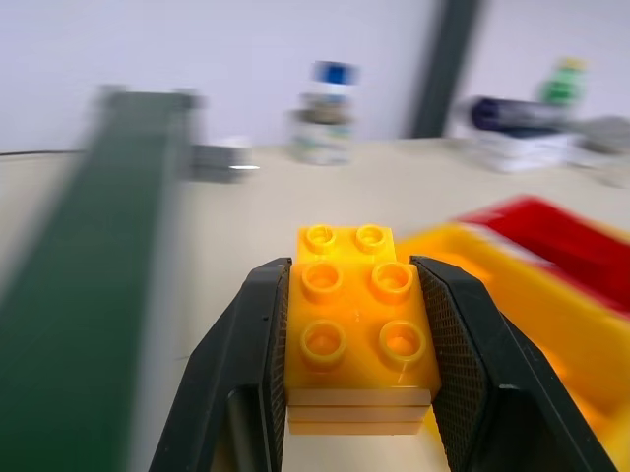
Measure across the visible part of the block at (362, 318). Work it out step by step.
True size ≈ 5.4 cm
Endpoints: (362, 225), (362, 434)
Size in pixels = 434 - 225 = 209 px
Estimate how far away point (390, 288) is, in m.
0.087
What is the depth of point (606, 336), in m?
0.228
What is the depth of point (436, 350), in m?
0.079
